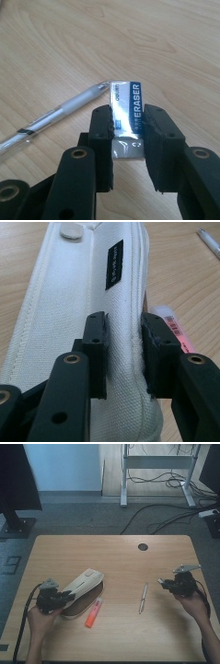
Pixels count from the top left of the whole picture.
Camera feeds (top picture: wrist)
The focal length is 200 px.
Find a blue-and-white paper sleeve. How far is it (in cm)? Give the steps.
Position in the image: (126, 117)
Edge pixels: (125, 81), (127, 157)
Size in pixels = √((127 − 125)² + (157 − 81)²) = 76 px
Real size ≈ 3.6 cm
Depth = focal length × real size / size in pixels = 200 × 3.6 / 76 = 9.5 cm
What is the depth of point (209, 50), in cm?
20.6
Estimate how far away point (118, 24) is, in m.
0.23
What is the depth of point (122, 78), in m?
0.20
